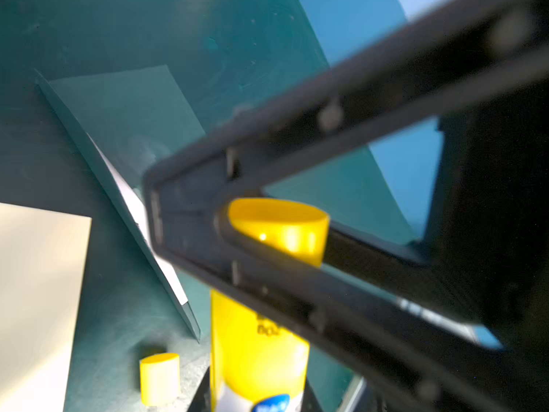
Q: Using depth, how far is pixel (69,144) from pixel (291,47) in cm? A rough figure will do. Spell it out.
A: Thirty-two centimetres
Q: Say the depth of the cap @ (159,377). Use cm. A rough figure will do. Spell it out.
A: Fifteen centimetres
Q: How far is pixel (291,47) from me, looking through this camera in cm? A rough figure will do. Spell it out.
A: Thirty-eight centimetres
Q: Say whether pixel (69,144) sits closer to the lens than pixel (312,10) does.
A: Yep
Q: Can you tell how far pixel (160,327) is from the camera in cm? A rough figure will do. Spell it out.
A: Seventeen centimetres
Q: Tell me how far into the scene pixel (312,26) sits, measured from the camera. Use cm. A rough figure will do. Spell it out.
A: Forty-three centimetres
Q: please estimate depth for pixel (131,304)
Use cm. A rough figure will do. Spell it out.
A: Seventeen centimetres
